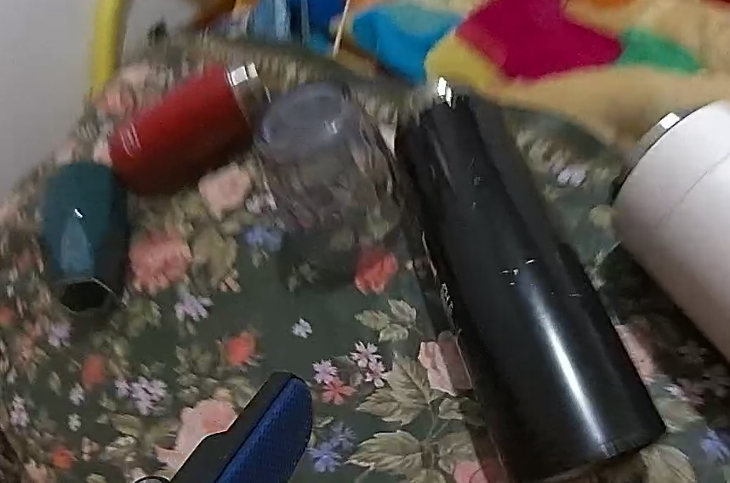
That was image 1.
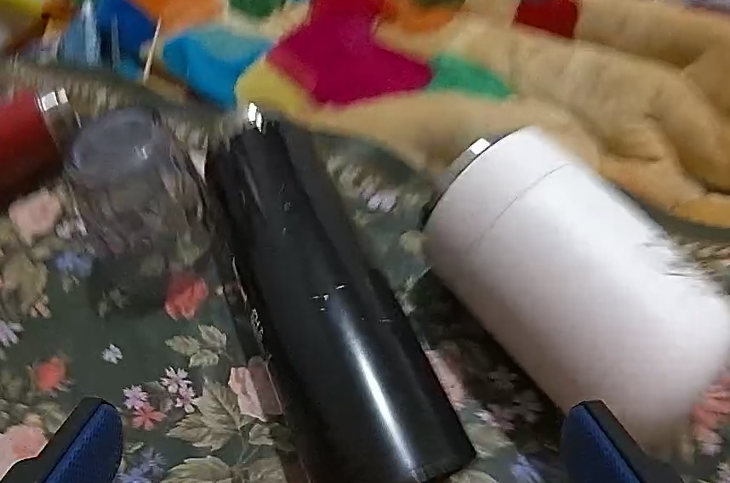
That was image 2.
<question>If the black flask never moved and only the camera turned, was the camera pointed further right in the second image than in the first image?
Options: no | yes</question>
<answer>yes</answer>
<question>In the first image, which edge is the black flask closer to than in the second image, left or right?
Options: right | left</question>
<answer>right</answer>
